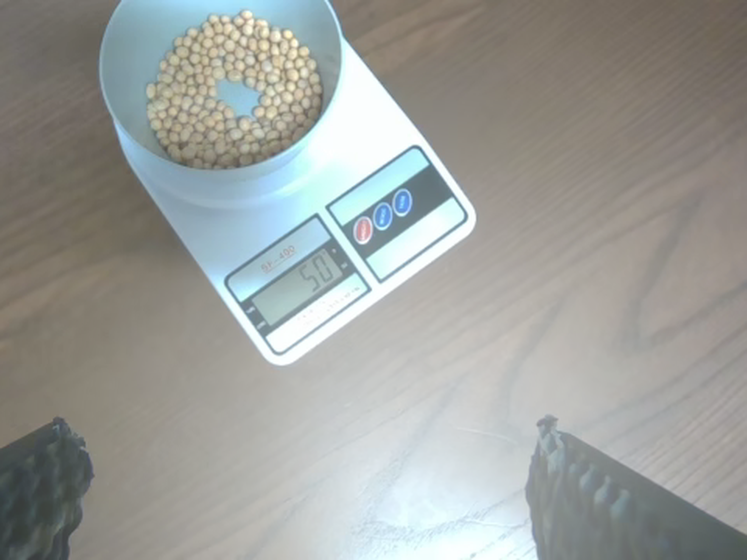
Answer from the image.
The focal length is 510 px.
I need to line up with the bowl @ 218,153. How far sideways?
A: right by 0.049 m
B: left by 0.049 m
B: left by 0.049 m
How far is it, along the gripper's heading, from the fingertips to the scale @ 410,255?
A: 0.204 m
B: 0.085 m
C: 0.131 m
A: 0.204 m
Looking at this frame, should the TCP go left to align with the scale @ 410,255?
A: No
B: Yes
A: No
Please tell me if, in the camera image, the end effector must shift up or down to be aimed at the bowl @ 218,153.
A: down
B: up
B: up
